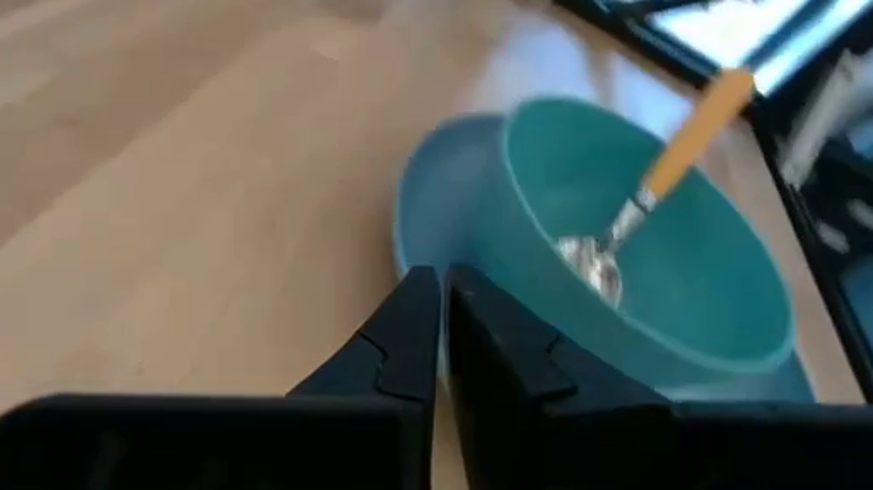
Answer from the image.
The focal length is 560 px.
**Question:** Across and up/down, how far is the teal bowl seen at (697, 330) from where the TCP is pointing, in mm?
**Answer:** Right by 145 millimetres, down by 101 millimetres

